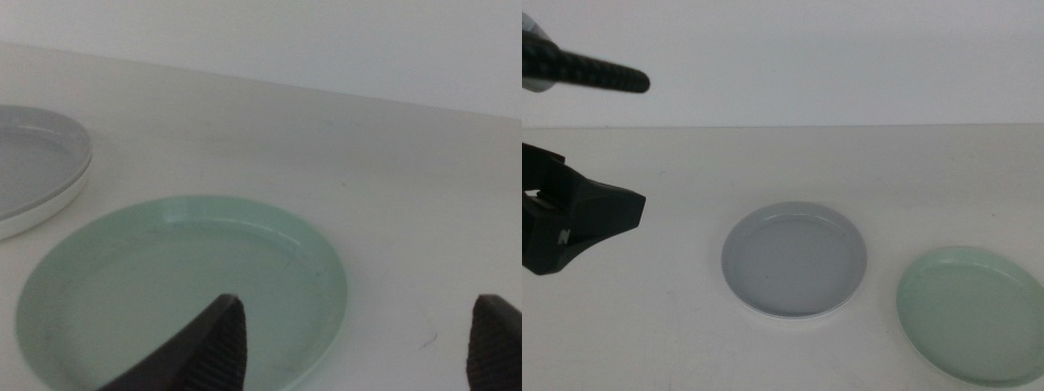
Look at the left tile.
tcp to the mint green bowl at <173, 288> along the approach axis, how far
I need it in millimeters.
I'd say 176 mm.
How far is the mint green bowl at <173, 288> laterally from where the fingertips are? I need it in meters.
0.11 m to the left, approximately.
